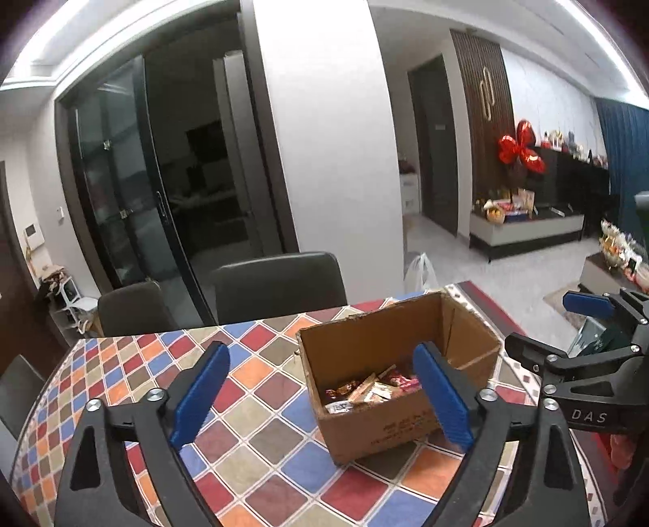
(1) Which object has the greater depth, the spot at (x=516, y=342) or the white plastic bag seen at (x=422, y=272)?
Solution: The farther one is the white plastic bag seen at (x=422, y=272).
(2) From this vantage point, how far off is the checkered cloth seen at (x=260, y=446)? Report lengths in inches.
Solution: Estimated at 12.3 inches.
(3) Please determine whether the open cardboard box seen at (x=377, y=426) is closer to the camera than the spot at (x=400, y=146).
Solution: yes
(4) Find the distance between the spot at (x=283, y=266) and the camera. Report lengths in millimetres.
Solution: Close to 662 millimetres.
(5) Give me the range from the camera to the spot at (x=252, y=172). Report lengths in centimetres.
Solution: Roughly 127.4 centimetres from the viewpoint.
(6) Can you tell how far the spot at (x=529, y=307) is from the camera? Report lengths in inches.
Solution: 52.2 inches, roughly.
